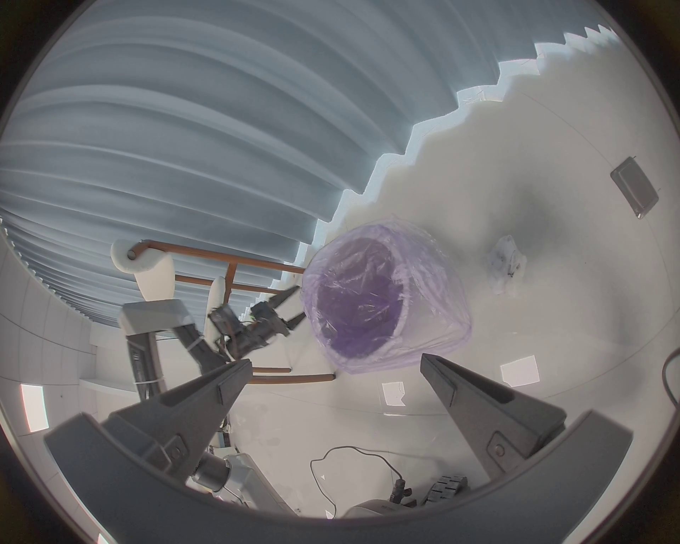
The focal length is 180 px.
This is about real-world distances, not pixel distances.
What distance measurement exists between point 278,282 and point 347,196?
0.768 m

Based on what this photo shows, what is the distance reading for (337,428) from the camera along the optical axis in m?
0.572

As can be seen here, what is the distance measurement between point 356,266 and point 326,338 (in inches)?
6.13

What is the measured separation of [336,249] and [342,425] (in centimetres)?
64.1

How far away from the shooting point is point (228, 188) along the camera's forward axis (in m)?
0.620

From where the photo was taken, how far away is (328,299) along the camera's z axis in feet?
1.270

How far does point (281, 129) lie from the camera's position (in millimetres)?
450

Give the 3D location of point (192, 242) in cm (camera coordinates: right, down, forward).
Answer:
(-72.4, -14.6, 75.0)

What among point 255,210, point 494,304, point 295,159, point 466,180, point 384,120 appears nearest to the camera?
point 494,304

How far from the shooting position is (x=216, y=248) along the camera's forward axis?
0.823 m

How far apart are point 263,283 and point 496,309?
1.209 meters

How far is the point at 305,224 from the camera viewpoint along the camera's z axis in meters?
0.871

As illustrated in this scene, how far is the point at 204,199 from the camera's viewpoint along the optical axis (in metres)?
0.593

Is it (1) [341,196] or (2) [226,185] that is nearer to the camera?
(2) [226,185]

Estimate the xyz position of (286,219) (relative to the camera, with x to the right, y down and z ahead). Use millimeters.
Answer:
(-242, -245, 813)

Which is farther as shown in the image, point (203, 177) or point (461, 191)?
point (203, 177)

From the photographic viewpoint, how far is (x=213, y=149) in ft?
1.508

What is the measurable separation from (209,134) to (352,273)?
63.9cm

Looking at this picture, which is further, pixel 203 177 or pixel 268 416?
pixel 268 416

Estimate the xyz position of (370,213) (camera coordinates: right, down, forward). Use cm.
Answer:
(11.4, -21.8, 65.2)

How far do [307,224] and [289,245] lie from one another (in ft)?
0.618

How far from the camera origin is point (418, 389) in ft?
1.278

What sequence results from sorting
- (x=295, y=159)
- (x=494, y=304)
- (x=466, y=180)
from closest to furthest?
1. (x=494, y=304)
2. (x=466, y=180)
3. (x=295, y=159)
